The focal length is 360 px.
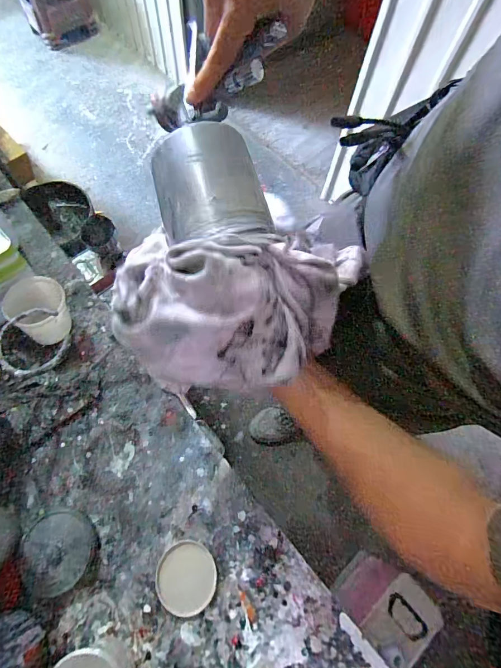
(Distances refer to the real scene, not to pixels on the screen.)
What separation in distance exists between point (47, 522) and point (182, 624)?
0.725ft

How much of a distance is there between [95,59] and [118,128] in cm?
51.0

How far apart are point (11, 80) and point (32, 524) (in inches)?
89.88

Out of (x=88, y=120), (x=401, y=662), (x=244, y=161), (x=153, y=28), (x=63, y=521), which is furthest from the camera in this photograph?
(x=88, y=120)

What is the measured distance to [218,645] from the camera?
0.494 m

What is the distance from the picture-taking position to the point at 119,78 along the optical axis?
180.5cm

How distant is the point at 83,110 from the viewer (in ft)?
5.605

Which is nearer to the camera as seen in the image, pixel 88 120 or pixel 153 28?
pixel 153 28

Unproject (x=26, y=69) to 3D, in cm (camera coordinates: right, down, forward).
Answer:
(-129.7, -153.1, 177.3)

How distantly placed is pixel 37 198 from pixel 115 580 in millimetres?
1131

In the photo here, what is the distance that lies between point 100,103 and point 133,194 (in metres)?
0.666

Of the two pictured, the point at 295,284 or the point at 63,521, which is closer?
the point at 295,284

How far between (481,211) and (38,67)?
2.565 metres

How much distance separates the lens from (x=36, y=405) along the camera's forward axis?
1.831 ft

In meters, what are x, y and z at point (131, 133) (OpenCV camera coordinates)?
(-0.629, -1.062, 1.710)

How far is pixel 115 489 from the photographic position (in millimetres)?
549

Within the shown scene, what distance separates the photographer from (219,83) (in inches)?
11.04

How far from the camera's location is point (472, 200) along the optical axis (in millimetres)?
246

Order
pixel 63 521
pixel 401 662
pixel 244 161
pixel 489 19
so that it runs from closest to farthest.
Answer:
pixel 489 19 → pixel 244 161 → pixel 63 521 → pixel 401 662

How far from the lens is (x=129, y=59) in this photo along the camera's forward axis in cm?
181.1

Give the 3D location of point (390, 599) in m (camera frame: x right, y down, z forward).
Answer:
(0.296, 0.570, 0.909)

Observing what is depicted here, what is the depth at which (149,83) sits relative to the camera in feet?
6.088

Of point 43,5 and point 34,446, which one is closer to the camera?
point 34,446
